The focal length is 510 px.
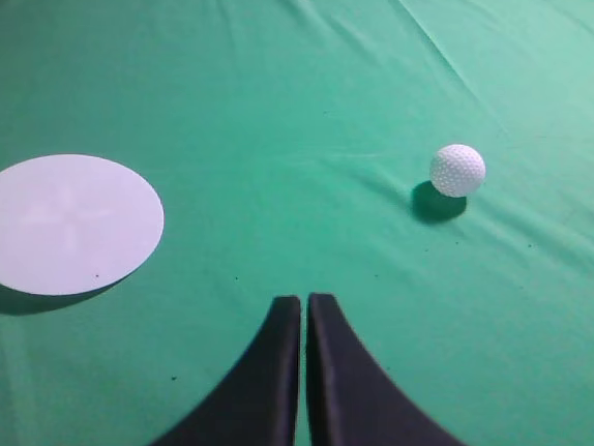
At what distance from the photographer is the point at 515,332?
0.314 m

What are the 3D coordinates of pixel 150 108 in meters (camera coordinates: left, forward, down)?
(0.125, 0.433, -0.098)

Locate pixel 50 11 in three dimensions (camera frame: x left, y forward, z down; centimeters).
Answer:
(25.8, 52.9, -22.1)

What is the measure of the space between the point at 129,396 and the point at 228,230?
123 mm

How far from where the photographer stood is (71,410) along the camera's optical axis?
0.850ft

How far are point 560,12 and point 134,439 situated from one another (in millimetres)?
684

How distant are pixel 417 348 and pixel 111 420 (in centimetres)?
16.9

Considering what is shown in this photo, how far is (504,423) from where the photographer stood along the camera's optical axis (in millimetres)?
275

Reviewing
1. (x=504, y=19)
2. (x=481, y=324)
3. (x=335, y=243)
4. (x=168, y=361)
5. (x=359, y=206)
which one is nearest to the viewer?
(x=168, y=361)

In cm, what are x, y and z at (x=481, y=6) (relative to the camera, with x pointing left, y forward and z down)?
(-23.5, 64.0, -27.5)

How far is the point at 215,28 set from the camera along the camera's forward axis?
0.540 meters

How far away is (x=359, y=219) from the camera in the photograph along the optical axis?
36.5 centimetres

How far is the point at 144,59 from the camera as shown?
0.484 metres

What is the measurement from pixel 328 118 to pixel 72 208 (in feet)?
0.731

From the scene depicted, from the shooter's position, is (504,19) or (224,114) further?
(504,19)

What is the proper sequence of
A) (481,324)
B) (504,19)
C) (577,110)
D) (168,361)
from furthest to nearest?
(504,19), (577,110), (481,324), (168,361)

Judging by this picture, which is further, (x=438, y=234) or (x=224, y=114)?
(x=224, y=114)

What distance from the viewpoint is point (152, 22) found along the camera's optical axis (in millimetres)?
536

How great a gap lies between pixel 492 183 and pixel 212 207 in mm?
221

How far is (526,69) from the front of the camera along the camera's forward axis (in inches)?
21.15

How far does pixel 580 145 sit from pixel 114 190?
0.393 m

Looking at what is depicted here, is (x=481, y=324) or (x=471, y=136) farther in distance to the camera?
(x=471, y=136)

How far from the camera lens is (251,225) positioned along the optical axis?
1.156 ft
